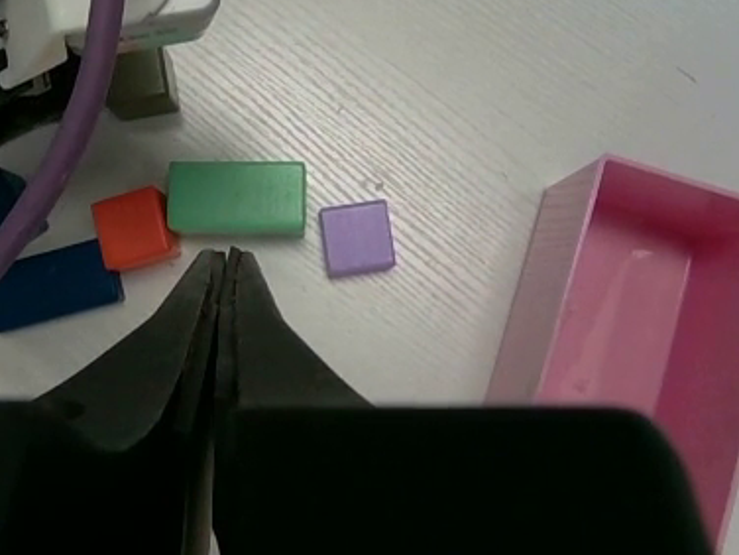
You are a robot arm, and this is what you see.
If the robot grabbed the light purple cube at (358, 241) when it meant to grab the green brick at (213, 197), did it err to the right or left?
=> right
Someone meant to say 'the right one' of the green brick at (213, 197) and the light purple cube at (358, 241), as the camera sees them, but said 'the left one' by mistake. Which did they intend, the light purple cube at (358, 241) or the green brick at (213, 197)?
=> the light purple cube
